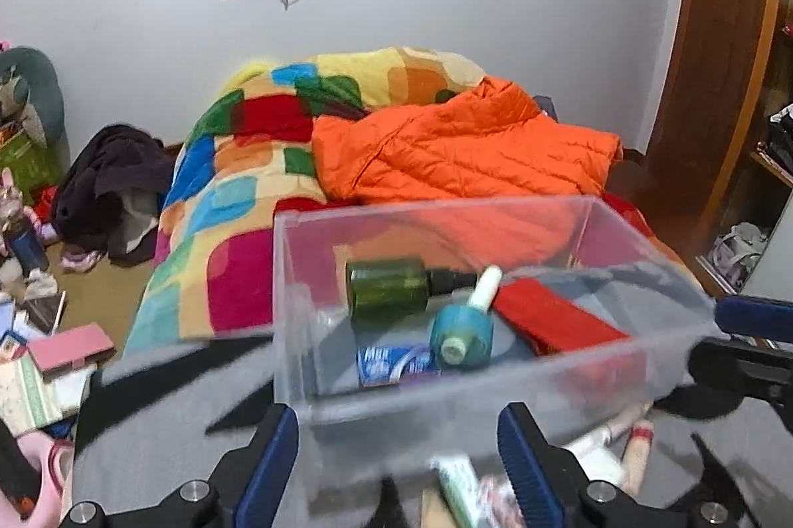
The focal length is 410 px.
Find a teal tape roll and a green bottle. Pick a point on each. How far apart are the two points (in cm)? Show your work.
Teal tape roll: pixel (461, 336), depth ≈ 23.8 cm
Green bottle: pixel (393, 291), depth ≈ 27.4 cm
Offset in the image plane ≈ 4.9 cm
Depth offset = 27.4 − 23.8 = 3.6 cm
Total distance = √(offset in the image plane² + depth offset²) = √(4.9² + 3.6²) = 6.1 cm
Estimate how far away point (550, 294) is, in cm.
30.3
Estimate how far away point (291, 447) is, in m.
0.10
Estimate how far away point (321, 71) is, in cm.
76.4
